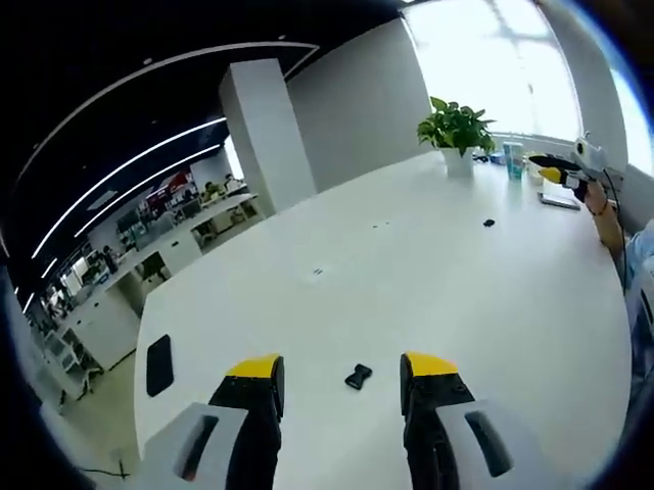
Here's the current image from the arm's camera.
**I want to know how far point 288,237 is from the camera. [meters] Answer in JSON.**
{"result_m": 0.646}

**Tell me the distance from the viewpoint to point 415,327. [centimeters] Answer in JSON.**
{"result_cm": 25.3}

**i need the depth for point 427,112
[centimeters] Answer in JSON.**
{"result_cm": 161.1}

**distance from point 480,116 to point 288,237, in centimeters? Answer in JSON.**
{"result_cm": 92.5}

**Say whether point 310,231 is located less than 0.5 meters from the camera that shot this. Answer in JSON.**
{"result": false}

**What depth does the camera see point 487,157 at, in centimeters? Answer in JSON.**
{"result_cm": 100.3}

